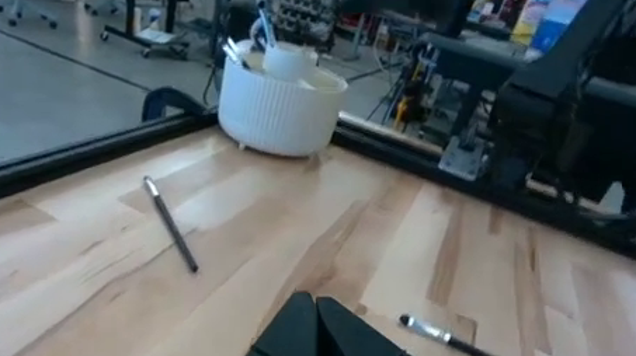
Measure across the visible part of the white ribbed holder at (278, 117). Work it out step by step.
Physical size ≈ 14.2 cm
Edge pixels: (219, 102), (337, 116)
Size in pixels = sqrt((337 - 219)^2 + (116 - 102)^2) = 119 px
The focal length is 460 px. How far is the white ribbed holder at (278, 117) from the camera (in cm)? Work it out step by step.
Depth = focal length * physical size / size in pixels = 460 * 14.2 / 119 = 54.9 cm
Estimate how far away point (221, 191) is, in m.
0.44
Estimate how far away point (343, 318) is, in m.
0.09
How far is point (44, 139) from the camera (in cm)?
231.1
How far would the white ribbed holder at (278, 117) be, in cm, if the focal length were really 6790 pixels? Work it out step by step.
Depth = focal length * physical size / size in pixels = 6790 * 14.2 / 119 = 810.2 cm
